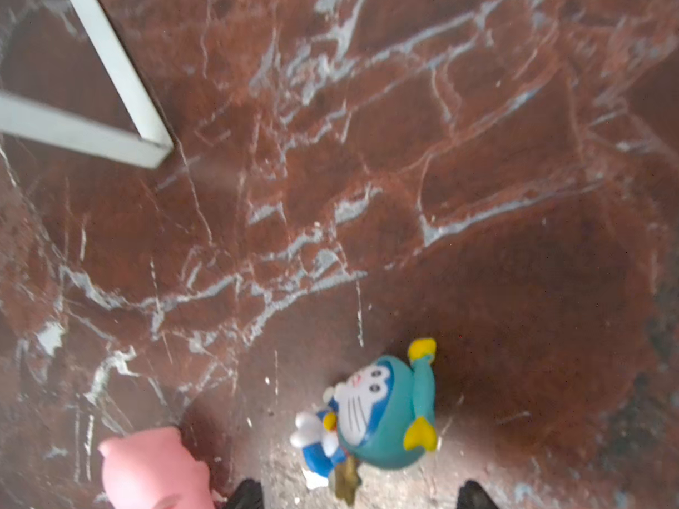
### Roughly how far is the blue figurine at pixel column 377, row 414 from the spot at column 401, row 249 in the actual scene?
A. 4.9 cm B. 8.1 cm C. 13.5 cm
A

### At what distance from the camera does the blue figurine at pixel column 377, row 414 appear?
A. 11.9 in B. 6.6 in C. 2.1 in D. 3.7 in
D

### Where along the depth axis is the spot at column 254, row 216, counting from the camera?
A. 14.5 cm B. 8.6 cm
A

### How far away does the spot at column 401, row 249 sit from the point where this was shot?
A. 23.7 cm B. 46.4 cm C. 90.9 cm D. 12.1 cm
D

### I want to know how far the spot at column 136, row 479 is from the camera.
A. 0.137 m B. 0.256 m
A

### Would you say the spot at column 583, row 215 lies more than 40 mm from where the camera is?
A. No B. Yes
B

